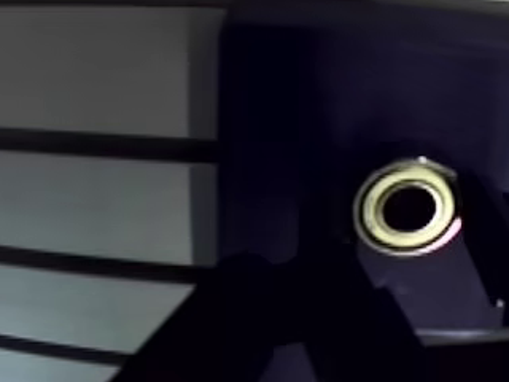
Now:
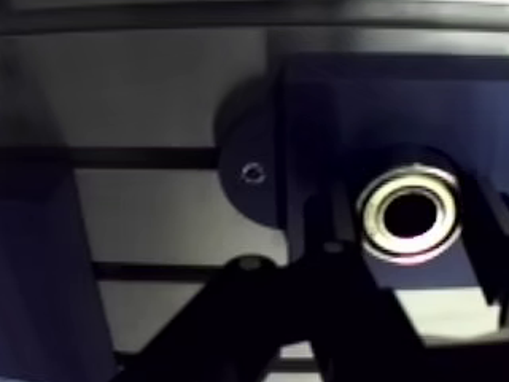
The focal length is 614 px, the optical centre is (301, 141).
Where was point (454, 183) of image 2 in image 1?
moved
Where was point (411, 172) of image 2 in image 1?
moved
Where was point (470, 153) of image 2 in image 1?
moved
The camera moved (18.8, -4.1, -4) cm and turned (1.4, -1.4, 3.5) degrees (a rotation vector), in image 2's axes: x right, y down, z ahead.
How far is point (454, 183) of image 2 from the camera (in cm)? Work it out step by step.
Same point in image 1: it moved, so can't triangulate
Estimated depth ≈ 17.1 cm
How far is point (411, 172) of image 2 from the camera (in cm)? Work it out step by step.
Same point in image 1: it moved, so can't triangulate
Estimated depth ≈ 17.0 cm
